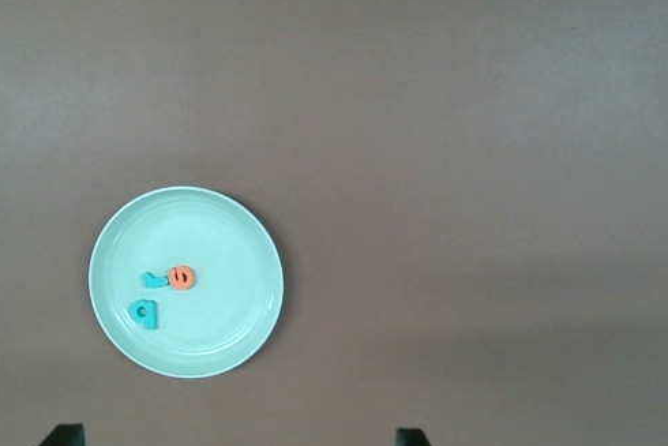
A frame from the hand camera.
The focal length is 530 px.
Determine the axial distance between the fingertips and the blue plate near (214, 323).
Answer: 390 mm
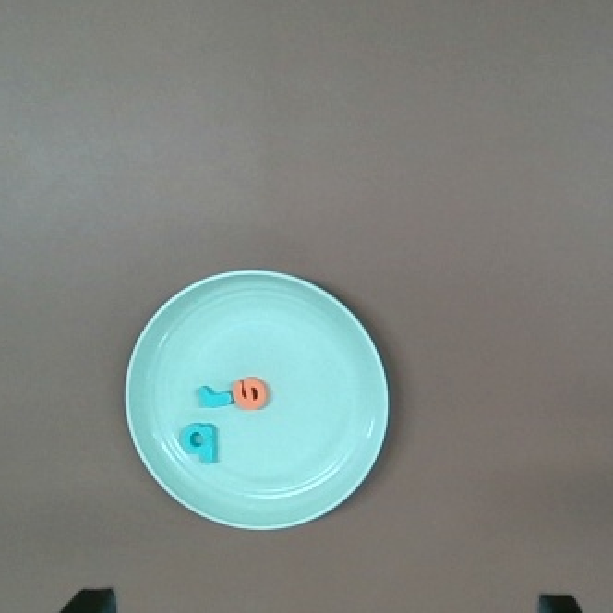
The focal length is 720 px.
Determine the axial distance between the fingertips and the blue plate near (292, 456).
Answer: 391 mm
